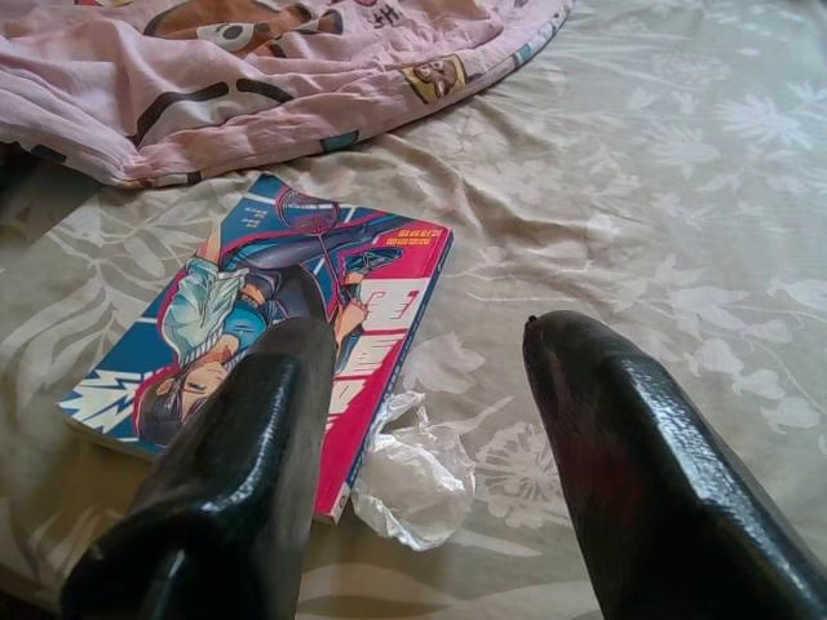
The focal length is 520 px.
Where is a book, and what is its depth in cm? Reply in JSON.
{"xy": [288, 255], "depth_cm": 34.0}
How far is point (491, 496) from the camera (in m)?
0.251
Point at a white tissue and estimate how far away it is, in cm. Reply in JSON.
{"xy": [411, 494], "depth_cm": 24.6}
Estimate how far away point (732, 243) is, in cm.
38.2
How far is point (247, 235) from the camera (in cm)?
34.9
